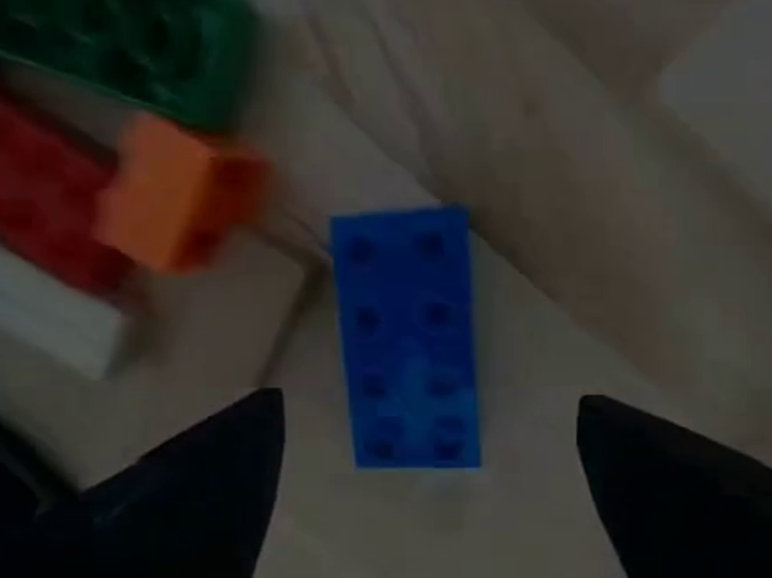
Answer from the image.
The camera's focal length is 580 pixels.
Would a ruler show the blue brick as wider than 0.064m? Nope
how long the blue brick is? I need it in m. About 0.065m, I think.
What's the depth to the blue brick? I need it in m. The camera is 0.142m from the blue brick.
